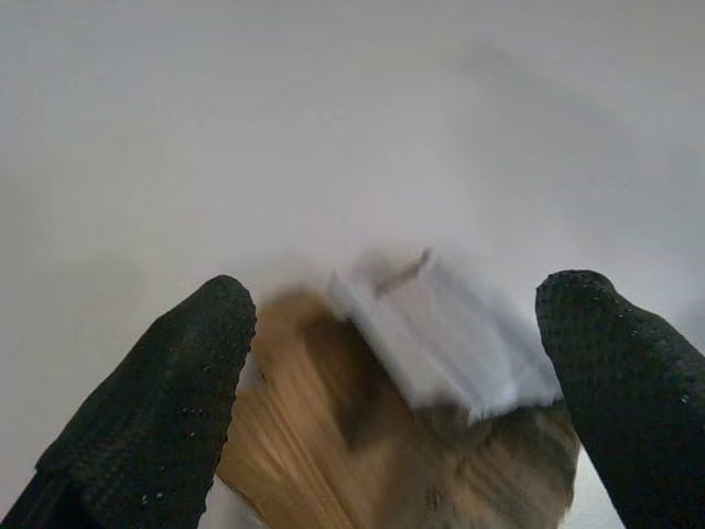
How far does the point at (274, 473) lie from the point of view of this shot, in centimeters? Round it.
14 cm

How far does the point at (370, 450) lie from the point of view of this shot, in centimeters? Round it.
14 cm

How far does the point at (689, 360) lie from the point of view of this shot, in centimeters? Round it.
6 cm

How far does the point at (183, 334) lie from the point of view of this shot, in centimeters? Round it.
7 cm

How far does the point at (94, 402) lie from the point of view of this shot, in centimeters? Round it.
6 cm

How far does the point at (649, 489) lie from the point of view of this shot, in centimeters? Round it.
6 cm

